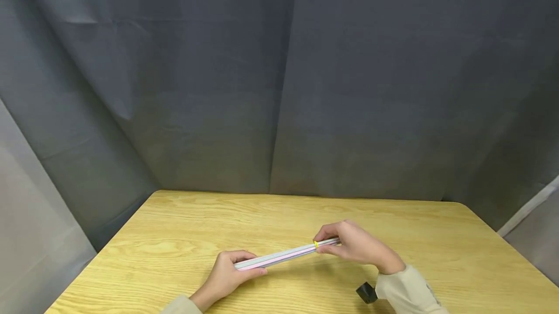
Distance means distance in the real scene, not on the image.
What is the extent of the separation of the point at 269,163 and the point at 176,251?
0.334m

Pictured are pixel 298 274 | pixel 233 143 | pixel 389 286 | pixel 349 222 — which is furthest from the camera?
pixel 233 143

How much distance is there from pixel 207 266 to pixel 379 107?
0.552 metres

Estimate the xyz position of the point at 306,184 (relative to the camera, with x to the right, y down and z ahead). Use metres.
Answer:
(0.105, 0.096, 0.647)

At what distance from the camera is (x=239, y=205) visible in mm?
655

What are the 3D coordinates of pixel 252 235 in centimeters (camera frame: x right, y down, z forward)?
(-5.1, 22.5, 54.8)

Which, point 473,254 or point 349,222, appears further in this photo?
point 473,254

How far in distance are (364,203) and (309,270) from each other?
0.967ft

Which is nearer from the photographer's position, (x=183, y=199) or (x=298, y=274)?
(x=298, y=274)

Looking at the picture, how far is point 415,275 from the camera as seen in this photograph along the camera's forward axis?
1.031 feet

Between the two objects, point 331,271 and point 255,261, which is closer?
point 255,261

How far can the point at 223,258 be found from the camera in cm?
40.7

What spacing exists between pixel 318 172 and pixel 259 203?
0.210 m

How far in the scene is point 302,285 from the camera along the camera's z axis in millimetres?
430

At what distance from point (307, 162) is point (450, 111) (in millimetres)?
364

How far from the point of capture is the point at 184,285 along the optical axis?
435 millimetres

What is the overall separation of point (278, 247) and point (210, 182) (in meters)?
0.314

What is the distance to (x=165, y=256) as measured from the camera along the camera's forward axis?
50.0cm

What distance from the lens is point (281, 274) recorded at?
44.7 centimetres

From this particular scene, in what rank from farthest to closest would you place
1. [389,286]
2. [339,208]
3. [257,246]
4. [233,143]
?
1. [339,208]
2. [233,143]
3. [257,246]
4. [389,286]

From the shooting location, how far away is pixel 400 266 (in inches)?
12.81

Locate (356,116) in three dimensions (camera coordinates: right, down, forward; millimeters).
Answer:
(196, -102, 494)

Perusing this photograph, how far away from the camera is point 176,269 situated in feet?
1.535
